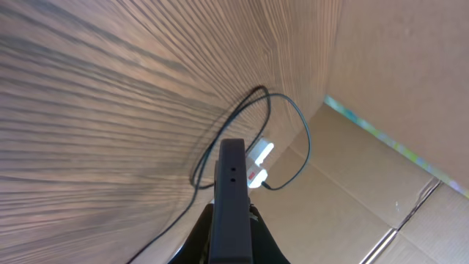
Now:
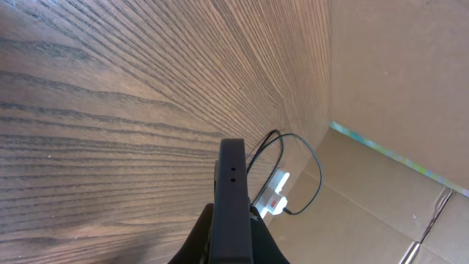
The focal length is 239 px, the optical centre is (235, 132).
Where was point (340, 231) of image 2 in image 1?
[318, 211]
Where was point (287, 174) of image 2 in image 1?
[271, 145]
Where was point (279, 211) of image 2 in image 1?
[257, 185]
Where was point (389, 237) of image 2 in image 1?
[367, 222]
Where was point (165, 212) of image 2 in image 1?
[93, 168]
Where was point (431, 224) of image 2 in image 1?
[412, 213]
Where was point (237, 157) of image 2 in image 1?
on the gripper
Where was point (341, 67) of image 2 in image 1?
[351, 23]
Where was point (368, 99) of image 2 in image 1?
[375, 68]
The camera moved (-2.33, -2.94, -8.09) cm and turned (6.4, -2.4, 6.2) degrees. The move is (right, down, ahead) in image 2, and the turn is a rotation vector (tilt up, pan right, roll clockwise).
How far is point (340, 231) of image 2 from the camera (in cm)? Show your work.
Same point in image 1: (318, 211)
Lens distortion: small
Corrected for the turn = (318, 211) rotated by (-6.4, 2.4, -6.2) degrees = (343, 233)
Disparity in x = 343 − 340 = 3 px, too small to triangulate
Estimated depth ≈ 86.2 cm
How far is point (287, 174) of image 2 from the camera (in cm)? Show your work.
Same point in image 1: (271, 145)
Lens distortion: small
Corrected for the turn = (271, 145) rotated by (-6.4, 2.4, -6.2) degrees = (284, 168)
Disparity in y = 168 − 174 = -6 px, too small to triangulate
Estimated depth ≈ 61.1 cm
